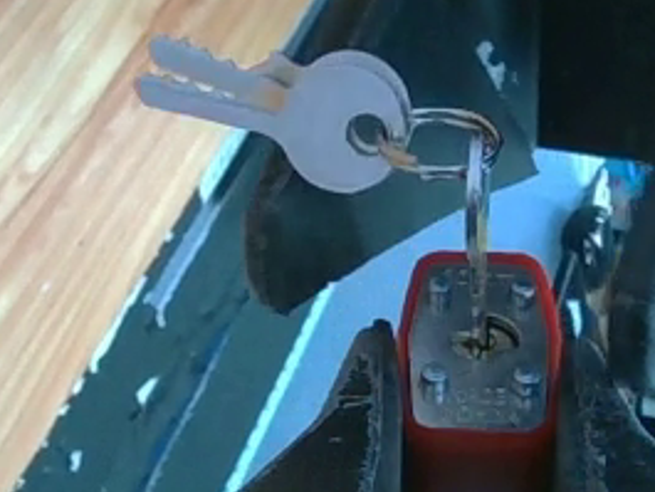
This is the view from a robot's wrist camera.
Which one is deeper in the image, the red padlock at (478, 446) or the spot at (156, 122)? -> spot at (156, 122)
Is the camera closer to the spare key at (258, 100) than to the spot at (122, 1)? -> Yes.
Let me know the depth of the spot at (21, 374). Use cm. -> 38.0
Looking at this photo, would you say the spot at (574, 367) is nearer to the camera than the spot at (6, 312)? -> Yes.
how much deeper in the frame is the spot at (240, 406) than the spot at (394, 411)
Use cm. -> 38.8
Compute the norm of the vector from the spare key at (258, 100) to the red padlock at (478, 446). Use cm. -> 4.9
